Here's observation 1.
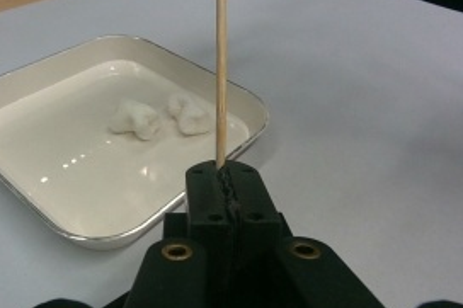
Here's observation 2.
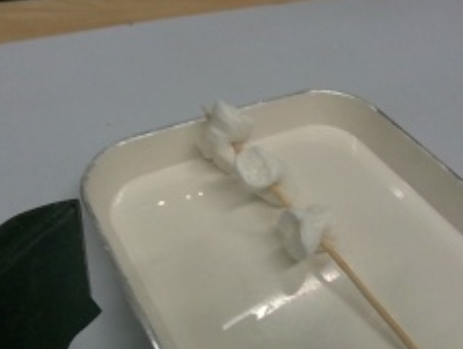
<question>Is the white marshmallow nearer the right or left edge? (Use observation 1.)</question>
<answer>Left</answer>
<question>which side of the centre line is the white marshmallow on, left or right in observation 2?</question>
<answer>Right</answer>
